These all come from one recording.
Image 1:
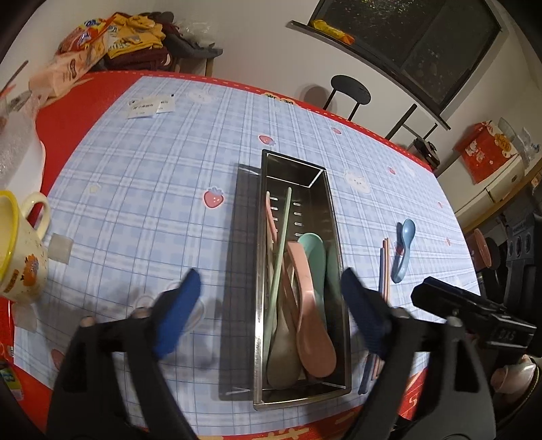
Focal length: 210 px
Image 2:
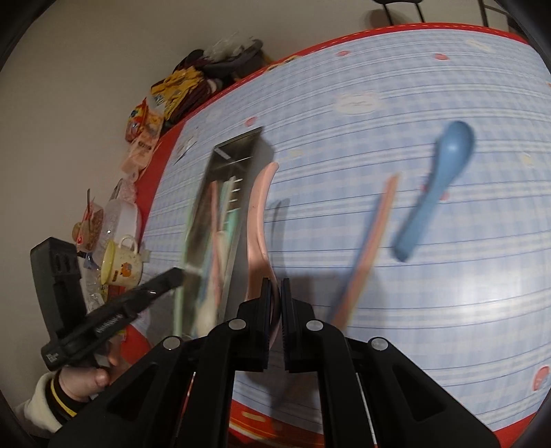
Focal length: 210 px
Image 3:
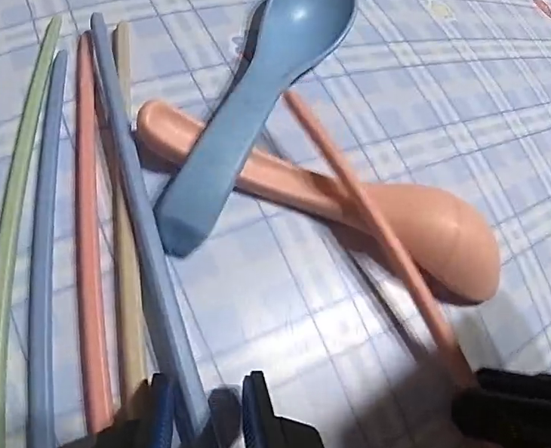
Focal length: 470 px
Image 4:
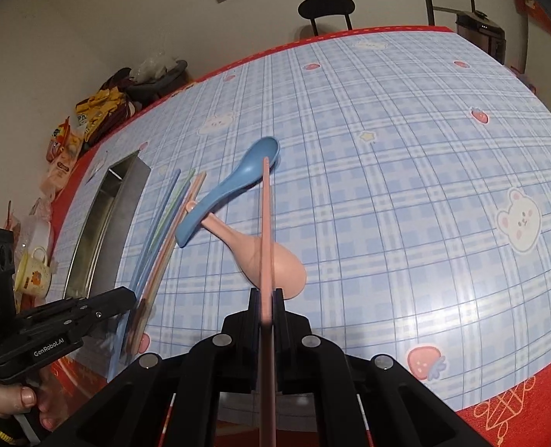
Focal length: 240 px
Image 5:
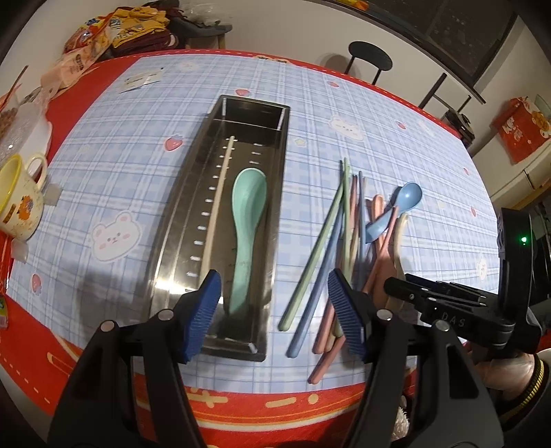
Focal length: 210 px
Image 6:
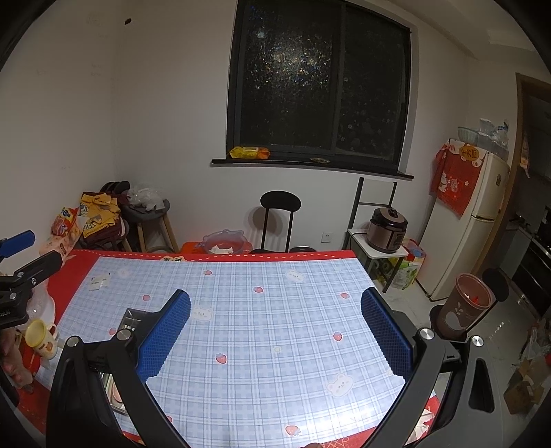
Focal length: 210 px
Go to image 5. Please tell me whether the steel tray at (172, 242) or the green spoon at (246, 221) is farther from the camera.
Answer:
green spoon
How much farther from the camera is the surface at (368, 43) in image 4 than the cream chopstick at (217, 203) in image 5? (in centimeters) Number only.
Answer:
11.7
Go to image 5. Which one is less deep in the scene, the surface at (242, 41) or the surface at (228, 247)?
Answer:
surface at (228, 247)
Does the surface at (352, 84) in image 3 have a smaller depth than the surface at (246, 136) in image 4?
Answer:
Yes.
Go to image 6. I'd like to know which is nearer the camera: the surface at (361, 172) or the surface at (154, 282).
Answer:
surface at (154, 282)
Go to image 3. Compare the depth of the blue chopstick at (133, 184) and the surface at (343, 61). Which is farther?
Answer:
surface at (343, 61)
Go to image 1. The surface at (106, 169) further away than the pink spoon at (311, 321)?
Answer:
Yes.
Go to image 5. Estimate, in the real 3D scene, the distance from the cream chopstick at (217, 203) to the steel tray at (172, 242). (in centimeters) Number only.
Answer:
6.4
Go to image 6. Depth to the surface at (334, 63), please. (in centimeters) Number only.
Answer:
111.2
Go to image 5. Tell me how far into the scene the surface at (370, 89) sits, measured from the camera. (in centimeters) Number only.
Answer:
44.5
